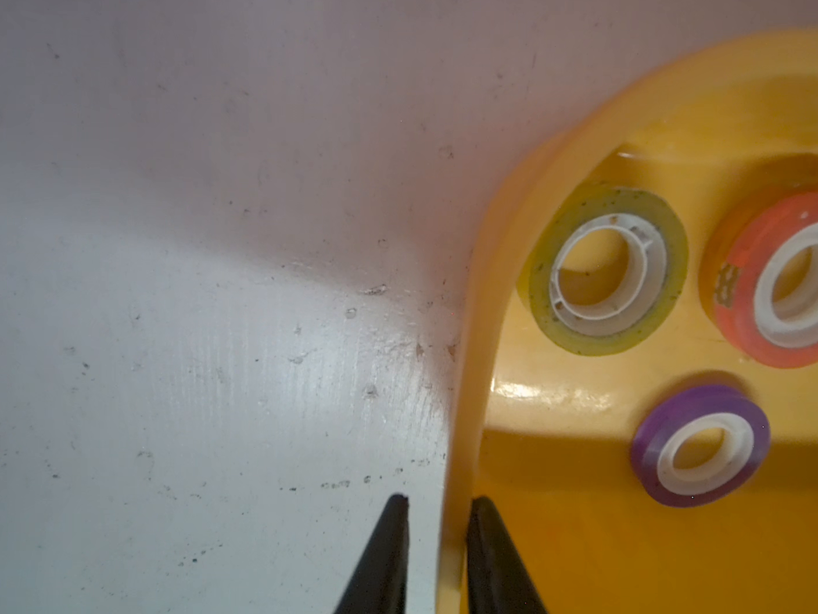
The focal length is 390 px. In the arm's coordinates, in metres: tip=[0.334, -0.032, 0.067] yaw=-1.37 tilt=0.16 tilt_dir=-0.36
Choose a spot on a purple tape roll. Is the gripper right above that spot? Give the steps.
Purple tape roll: at (707, 407)
Going straight down, the gripper lands at: (434, 520)
Offset right in the picture: about 0.112 m
Offset up in the picture: about -0.008 m (as if seen from straight overhead; perspective puts the point's pixel above the landing spot)
Picture right, in the arm's axes = (cos(yaw), sin(yaw)) = (cos(-1.37), sin(-1.37)) = (0.199, -0.980)
Picture up, in the arm's axes = (-sin(yaw), cos(yaw)) = (0.980, 0.199)
Move = offset right * picture right + offset up * picture up = 0.112 * (0.199, -0.980) + (-0.008) * (0.980, 0.199) = (0.014, -0.111) m
New position = tip + move = (0.334, -0.032) + (0.014, -0.111) = (0.348, -0.143) m
Length of the move = sqrt(0.014^2 + (-0.111)^2) = 0.112 m
Lined up (within 0.02 m)? 0.112 >= 0.02, so no
